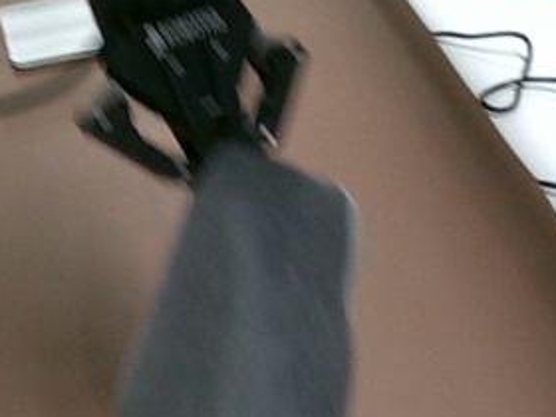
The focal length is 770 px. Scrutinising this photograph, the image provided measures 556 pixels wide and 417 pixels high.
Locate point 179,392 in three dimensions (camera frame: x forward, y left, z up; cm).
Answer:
(42.1, 5.5, -10.2)

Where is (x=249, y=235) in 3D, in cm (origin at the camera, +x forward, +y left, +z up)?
(40.2, 1.5, -1.5)

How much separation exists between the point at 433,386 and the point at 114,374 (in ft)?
0.842

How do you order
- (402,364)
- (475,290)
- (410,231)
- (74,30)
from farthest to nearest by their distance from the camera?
(74,30), (410,231), (475,290), (402,364)

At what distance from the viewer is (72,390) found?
0.599 m

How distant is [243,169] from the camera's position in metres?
0.410

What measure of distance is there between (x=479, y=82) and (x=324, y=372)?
0.553 m

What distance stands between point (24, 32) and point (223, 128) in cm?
55.5

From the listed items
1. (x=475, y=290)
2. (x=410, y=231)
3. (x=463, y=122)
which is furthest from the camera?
(x=463, y=122)

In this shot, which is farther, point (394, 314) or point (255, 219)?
point (394, 314)

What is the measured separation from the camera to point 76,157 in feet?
2.532

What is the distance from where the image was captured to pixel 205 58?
15.93 inches

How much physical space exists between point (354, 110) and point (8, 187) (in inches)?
13.95

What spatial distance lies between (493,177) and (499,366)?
0.720 feet

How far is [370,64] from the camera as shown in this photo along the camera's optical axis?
879mm

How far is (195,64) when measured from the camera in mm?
403

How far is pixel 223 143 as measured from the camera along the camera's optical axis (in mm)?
413

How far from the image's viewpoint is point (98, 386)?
601mm

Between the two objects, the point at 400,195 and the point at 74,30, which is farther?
the point at 74,30

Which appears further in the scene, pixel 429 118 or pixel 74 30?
pixel 74 30

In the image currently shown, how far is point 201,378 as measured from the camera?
40.9cm

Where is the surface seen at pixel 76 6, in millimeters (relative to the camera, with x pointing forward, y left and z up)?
(922, 229, 227)

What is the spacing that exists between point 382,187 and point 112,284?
0.272m
